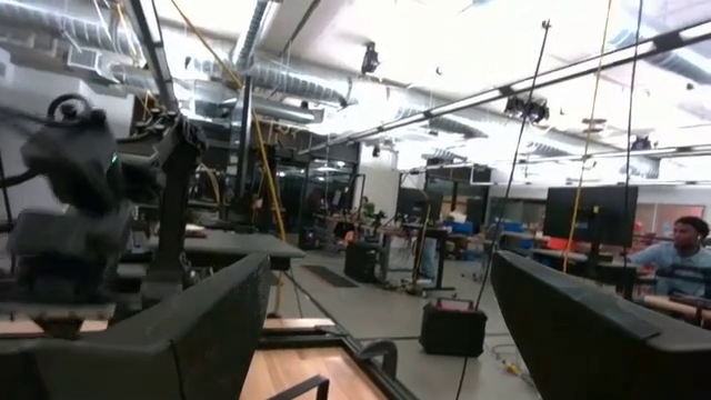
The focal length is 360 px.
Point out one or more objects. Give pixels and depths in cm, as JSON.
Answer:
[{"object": "person", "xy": [678, 250], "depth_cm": 232.3}]

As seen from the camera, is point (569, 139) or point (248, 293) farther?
point (569, 139)

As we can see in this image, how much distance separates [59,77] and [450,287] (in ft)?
17.441

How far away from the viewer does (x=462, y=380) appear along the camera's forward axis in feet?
7.717

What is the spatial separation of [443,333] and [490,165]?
288.0 cm

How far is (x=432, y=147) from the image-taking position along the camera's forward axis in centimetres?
505.2

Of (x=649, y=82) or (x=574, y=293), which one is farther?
(x=649, y=82)

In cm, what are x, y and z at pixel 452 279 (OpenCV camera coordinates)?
(125.6, 97.3, 453.4)

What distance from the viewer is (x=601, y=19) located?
294.1cm

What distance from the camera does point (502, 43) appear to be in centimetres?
351.6

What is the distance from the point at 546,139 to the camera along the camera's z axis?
190.66 inches

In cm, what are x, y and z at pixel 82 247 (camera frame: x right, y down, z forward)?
(-23.3, 3.9, 30.9)

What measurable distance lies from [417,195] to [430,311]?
2014 millimetres

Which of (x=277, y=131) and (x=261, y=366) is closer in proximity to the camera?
(x=261, y=366)

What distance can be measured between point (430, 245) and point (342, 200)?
1416mm

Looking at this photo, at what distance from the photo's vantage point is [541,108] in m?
4.368

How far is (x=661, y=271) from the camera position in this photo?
7.542 feet

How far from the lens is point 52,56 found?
418.8cm
